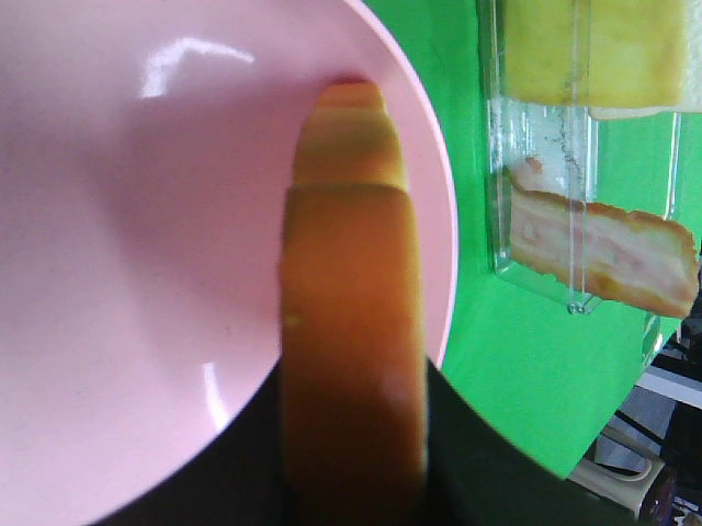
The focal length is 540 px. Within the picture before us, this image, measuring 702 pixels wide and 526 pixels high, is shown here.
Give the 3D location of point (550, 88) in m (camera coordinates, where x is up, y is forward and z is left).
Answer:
(0.063, 0.226, -0.083)

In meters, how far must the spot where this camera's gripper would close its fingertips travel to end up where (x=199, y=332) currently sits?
0.06

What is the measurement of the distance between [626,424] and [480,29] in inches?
107.41

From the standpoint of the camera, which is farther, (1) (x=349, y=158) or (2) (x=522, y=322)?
(2) (x=522, y=322)

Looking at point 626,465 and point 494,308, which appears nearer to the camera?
point 494,308

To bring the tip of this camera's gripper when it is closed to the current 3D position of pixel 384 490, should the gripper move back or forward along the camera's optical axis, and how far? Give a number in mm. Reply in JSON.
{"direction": "back", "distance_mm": 55}

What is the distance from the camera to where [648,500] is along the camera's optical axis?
5.967ft

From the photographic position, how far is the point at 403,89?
6.75 inches

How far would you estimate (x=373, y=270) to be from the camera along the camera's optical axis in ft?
0.22

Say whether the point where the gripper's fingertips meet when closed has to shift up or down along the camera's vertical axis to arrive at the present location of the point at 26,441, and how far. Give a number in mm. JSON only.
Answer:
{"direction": "down", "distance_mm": 19}

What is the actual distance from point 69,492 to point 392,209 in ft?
0.44

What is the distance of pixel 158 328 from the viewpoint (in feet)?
0.51

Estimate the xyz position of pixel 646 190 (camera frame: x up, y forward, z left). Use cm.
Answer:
(3.1, 34.0, -18.5)

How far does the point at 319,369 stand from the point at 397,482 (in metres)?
0.02

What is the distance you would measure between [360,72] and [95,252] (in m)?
0.09

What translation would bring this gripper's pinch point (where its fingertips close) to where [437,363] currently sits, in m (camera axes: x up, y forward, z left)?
(-0.017, 0.089, -0.034)

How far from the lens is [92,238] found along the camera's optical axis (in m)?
0.14

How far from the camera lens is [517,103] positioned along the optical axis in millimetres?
246

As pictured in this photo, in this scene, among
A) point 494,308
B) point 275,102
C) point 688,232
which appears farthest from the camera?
point 494,308

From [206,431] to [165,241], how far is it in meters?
0.07

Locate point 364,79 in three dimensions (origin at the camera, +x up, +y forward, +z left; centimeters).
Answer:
(5.0, 17.0, -0.5)

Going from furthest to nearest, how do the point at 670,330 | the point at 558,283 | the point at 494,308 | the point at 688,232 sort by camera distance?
the point at 670,330, the point at 494,308, the point at 558,283, the point at 688,232

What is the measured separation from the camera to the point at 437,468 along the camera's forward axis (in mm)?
72

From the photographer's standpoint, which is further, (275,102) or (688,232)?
(688,232)

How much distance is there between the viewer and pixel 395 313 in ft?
0.21

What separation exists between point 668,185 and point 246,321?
10.89 inches

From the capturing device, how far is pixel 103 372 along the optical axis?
0.485 ft
